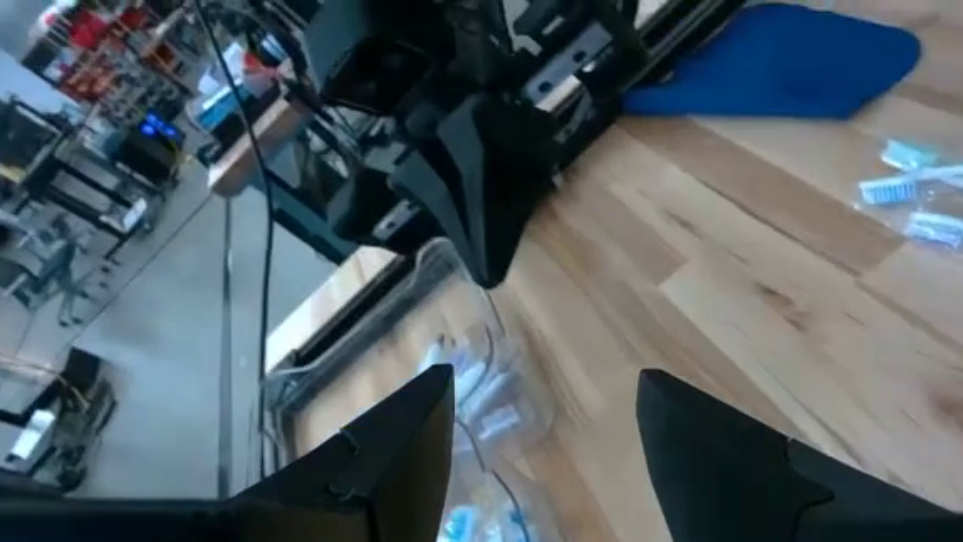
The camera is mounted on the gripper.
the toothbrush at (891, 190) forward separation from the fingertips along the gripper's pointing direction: 260 millimeters.
